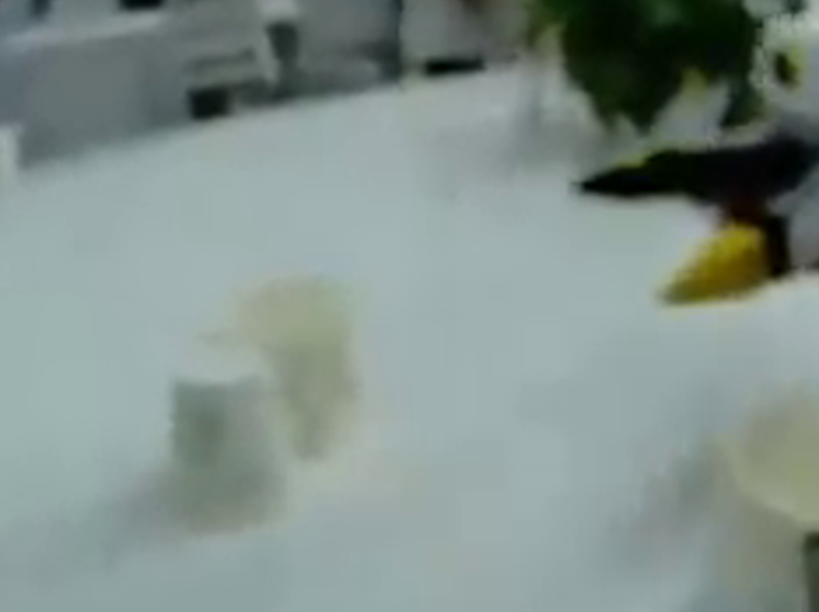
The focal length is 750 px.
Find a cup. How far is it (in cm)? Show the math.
Pixel: (229, 428)
Opposite edges: (173, 431), (285, 431)
Apparent size = 285 - 173 = 112 px
Real size: about 5.6 cm
Depth = focal length * real size / apparent size = 750 * 5.6 / 112 = 37.5 cm
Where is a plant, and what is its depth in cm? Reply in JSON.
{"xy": [649, 33], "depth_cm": 78.7}
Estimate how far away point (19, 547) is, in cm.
34.0
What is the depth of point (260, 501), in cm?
36.9
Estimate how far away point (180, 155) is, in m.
1.048
